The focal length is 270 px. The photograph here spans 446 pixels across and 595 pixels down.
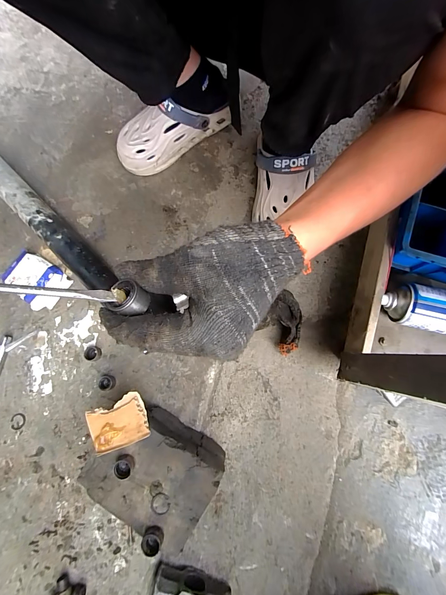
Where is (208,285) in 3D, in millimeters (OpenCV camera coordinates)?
(-9, -7, 165)

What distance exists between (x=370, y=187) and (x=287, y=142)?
141mm

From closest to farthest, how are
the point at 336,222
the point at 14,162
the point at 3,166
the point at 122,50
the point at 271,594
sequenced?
the point at 336,222 < the point at 122,50 < the point at 271,594 < the point at 3,166 < the point at 14,162

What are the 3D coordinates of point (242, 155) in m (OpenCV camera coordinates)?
(0.039, -0.282, 0.541)

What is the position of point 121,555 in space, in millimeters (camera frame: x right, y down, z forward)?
(-149, 377, 398)

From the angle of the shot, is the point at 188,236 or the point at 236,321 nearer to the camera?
the point at 236,321

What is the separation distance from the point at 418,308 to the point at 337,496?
0.330m

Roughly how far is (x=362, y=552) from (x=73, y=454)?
47.8 cm

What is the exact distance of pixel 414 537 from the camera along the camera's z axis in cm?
42.1

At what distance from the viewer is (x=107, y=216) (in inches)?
20.73

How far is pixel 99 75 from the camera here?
1.875 feet

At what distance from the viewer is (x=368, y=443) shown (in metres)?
0.464

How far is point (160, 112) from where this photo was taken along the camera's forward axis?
470 mm

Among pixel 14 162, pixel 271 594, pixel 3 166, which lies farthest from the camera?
pixel 14 162

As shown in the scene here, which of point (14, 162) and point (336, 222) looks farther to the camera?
point (14, 162)

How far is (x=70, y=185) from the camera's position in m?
0.535

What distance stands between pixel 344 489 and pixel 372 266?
0.367 metres

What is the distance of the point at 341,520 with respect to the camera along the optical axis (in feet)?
1.436

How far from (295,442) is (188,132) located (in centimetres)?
57.1

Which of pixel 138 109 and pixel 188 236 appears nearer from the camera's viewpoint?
pixel 188 236

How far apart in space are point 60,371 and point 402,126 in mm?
560

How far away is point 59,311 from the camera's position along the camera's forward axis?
0.492 metres

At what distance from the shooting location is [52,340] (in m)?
0.481
